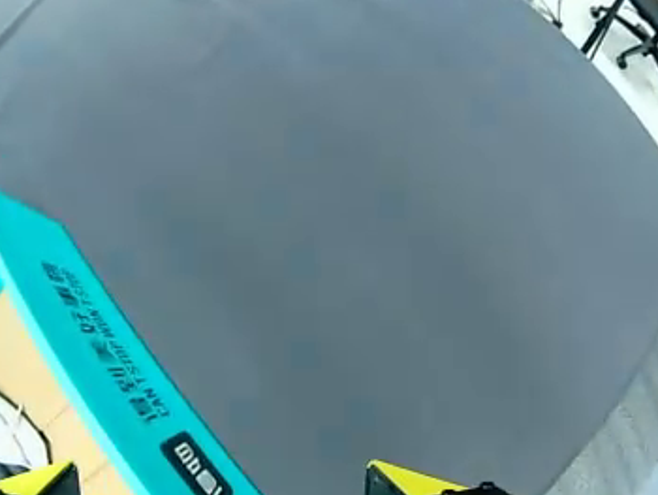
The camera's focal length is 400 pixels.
### How far does the camera sit from the spot at pixel (138,479) in centimeters? A rough figure will do.
15 cm

### How far does the camera sit from the spot at pixel (329,392) in centimeters? A rough figure will do.
29 cm

### How far does the camera sit from the spot at pixel (337,204) in centimeters? A rough figure will do.
34 cm

